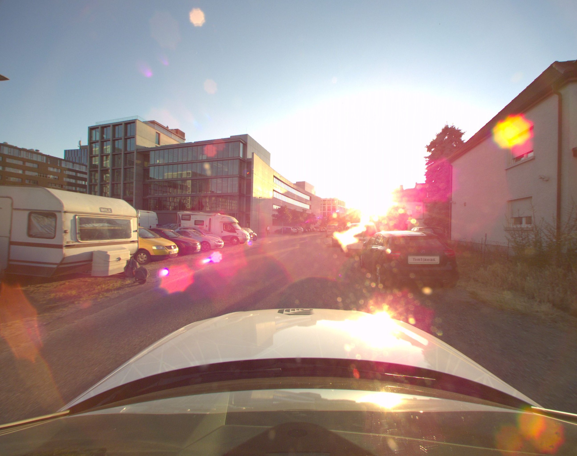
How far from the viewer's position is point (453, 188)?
48.3 ft

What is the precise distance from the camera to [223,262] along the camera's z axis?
9.89 m

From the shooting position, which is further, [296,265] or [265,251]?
[265,251]

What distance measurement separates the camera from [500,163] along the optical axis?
9.94 metres

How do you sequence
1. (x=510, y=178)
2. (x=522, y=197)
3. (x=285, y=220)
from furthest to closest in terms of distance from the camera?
(x=285, y=220)
(x=510, y=178)
(x=522, y=197)

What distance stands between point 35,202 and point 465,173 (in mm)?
18436

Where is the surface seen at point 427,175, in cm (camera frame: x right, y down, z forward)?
(1200, -447, 1923)

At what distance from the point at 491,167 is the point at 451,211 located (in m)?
4.65

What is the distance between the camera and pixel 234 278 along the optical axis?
6688mm

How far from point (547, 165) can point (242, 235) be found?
57.7 ft

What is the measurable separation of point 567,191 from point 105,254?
13.6 meters

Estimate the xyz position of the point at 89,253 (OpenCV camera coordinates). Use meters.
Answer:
(-5.05, 0.65, 5.37)

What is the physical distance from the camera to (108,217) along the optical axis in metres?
5.87

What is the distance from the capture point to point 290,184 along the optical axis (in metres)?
65.8

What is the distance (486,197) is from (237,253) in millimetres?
13734

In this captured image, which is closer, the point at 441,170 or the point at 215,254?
the point at 215,254

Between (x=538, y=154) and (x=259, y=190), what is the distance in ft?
128

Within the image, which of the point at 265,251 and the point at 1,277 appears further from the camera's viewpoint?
the point at 265,251

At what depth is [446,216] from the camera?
57.5 ft

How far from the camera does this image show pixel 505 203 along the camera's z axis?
956 centimetres

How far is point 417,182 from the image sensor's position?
37851 millimetres

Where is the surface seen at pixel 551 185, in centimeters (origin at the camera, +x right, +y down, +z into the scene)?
(878, -138, 731)

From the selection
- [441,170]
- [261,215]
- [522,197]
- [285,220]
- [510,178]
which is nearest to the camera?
[522,197]
